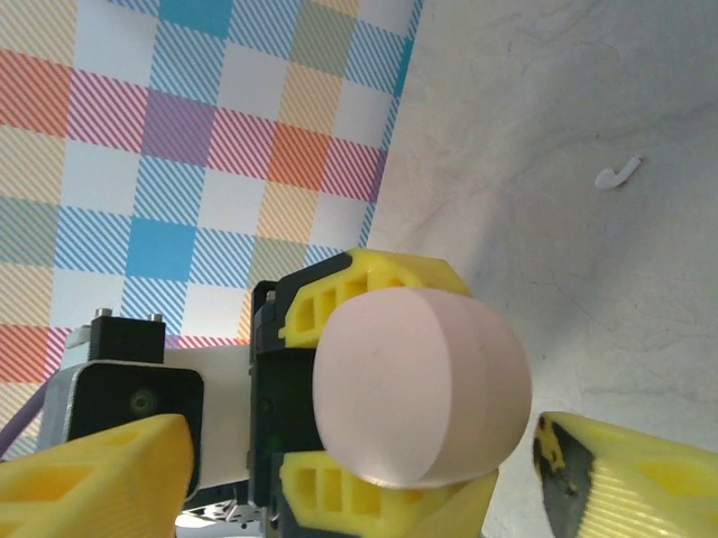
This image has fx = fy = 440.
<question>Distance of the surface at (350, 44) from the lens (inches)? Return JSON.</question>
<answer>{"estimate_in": 26}</answer>
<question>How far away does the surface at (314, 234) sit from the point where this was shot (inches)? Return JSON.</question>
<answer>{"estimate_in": 28}</answer>
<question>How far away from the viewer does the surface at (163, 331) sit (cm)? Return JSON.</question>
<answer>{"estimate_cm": 15}</answer>
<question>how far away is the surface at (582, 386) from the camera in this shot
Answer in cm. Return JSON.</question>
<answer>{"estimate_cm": 32}</answer>
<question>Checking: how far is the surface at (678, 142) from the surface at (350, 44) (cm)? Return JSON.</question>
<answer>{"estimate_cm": 51}</answer>
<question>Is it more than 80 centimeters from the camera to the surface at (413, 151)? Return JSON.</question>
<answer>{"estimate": false}</answer>
